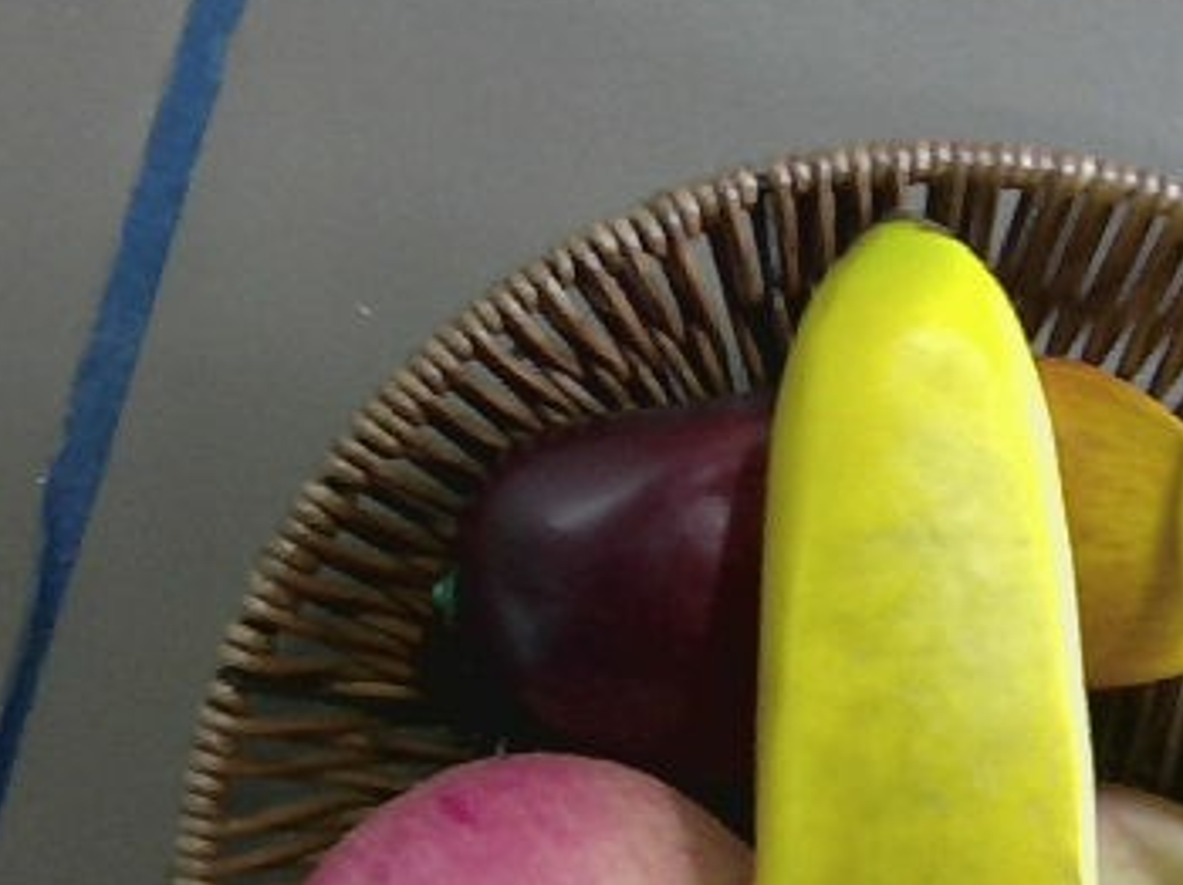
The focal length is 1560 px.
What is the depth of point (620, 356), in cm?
25.7
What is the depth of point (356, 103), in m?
0.291
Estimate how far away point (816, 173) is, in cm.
24.2
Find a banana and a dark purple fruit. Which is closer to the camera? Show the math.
Banana: pixel (927, 829), depth ≈ 17.6 cm
Dark purple fruit: pixel (606, 582), depth ≈ 22.3 cm
Comparison: 17.6 < 22.3
Answer: banana
